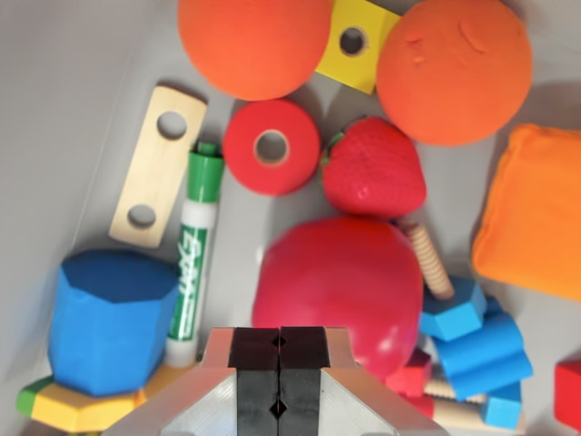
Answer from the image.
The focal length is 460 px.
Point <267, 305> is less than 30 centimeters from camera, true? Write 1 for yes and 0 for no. 1
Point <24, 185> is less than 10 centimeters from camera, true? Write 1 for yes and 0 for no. 0
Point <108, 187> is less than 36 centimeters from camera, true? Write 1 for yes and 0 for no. 1
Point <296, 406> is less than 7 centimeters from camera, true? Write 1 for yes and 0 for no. 0
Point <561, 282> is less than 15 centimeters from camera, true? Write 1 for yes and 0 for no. 0
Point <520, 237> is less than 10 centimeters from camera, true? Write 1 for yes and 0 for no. 0
